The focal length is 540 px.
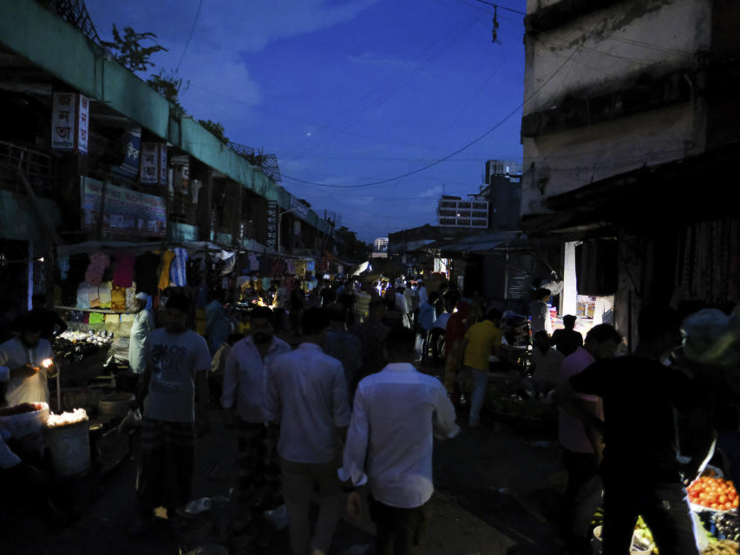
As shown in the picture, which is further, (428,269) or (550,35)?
(428,269)

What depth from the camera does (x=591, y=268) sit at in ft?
26.9

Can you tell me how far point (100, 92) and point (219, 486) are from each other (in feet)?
34.6

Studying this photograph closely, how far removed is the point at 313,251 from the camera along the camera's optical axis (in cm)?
4175

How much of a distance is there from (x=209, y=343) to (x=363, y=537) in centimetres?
656

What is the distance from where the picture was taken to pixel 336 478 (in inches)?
153

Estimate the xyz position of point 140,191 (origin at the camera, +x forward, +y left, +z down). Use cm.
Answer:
(1698, 726, -273)

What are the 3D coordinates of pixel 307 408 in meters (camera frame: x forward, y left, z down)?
(3.83, 0.45, 0.93)

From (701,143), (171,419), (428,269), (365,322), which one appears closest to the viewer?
(171,419)

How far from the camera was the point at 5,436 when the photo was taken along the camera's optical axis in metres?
4.88

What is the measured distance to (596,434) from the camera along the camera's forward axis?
153 inches

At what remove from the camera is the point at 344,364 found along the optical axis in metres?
6.02

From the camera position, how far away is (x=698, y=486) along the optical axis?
16.0 feet

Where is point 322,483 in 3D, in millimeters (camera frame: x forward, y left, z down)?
(3902, 348, 1500)

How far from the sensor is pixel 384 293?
76.5 ft

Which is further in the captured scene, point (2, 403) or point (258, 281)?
point (258, 281)

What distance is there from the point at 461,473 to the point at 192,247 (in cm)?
867

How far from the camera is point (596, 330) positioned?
486 centimetres

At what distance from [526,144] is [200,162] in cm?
1240

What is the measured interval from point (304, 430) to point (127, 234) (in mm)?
12439

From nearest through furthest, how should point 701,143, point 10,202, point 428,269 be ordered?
point 701,143
point 10,202
point 428,269

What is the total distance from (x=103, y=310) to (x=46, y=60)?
519 cm
